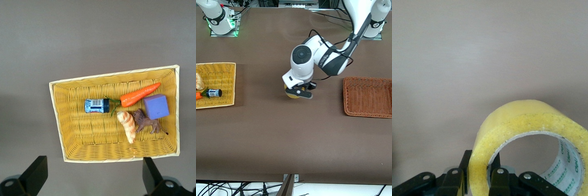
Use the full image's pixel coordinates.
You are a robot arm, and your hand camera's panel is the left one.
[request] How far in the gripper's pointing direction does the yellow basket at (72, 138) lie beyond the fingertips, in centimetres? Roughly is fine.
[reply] 41 centimetres
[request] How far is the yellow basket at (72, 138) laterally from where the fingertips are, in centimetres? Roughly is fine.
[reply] left 11 centimetres
